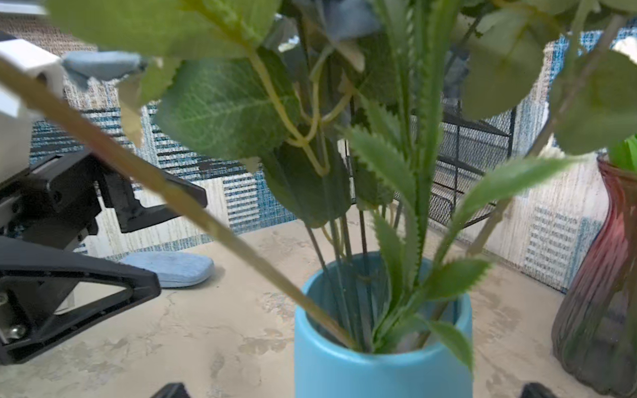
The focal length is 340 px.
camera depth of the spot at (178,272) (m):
0.544
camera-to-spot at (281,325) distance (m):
0.459
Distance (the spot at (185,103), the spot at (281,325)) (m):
0.394
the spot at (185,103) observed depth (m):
0.111
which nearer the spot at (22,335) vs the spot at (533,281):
spot at (22,335)
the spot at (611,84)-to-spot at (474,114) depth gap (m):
0.041
